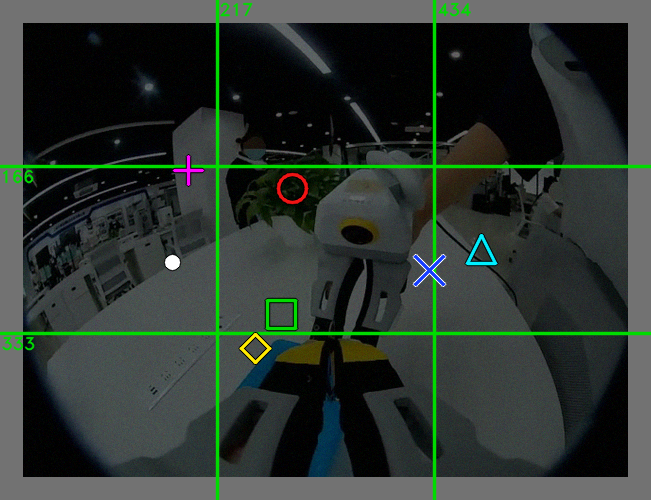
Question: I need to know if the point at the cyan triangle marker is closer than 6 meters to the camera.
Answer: yes

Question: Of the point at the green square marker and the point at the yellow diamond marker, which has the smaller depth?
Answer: the point at the yellow diamond marker

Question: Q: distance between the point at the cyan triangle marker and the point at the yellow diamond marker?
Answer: 3.2 meters

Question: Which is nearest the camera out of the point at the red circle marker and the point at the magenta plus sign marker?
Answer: the point at the red circle marker

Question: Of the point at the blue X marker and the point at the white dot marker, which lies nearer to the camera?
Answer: the point at the blue X marker

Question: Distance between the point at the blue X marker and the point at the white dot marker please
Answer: 2.7 meters

